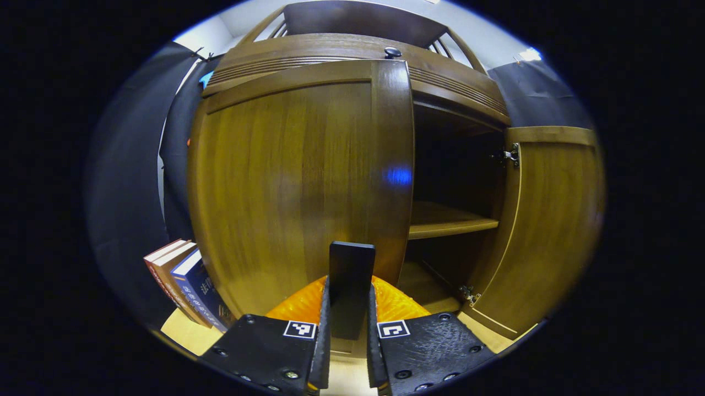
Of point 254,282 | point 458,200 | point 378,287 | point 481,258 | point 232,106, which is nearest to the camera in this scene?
point 378,287

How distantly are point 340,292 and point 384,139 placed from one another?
13.5 cm

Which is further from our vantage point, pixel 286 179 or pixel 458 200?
pixel 458 200

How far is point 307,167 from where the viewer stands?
13.9cm

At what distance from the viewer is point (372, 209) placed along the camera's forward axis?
14.0 cm

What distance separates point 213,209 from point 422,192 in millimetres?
564

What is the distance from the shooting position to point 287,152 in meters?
0.138

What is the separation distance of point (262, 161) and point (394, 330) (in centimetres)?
17.2

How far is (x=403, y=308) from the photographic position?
0.267 feet

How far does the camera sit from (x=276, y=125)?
0.133 metres

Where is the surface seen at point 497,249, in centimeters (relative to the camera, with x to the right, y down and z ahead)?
(29.7, 11.5, 25.2)

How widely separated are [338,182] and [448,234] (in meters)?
0.205

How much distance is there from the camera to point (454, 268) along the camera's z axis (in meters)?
0.401

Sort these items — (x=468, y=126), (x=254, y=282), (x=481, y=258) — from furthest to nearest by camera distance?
(x=481, y=258) > (x=468, y=126) > (x=254, y=282)

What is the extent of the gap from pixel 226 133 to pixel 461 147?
18.79 inches

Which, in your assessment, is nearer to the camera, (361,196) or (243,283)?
(361,196)

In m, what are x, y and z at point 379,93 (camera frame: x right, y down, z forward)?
(0.022, -0.098, 0.117)

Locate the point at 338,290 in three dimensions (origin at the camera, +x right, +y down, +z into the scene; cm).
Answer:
(-1.0, 7.6, 11.3)

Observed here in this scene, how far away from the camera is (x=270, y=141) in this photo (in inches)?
5.43

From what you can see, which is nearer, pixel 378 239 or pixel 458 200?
pixel 378 239

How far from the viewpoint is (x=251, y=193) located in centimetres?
16.1

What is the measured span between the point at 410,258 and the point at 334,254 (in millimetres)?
619

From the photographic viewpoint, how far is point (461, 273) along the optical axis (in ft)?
1.191
